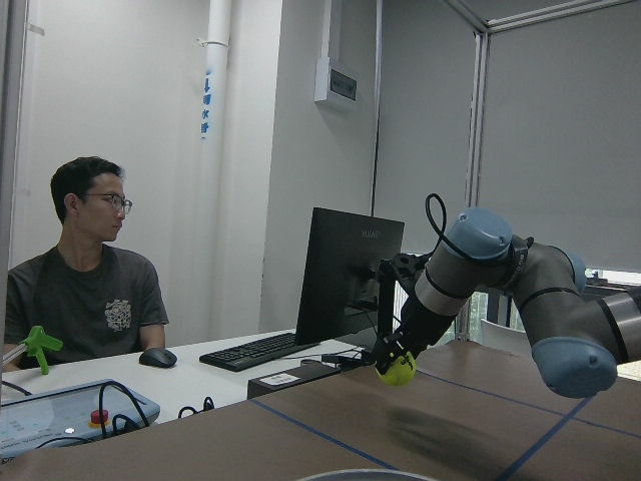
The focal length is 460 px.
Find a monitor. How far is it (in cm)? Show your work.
Position in the image: (346, 298)
Endpoints: (342, 336), (359, 215)
Span in pixels = √((359 - 342)² + (336 - 215)²) = 122 px
True span ≈ 31.6 cm
Distance from the camera = focal length · true span / span in pixels = 460 · 31.6 / 122 = 119.1 cm
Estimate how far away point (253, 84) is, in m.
2.482
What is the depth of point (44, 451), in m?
0.566
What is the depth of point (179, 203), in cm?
258.3
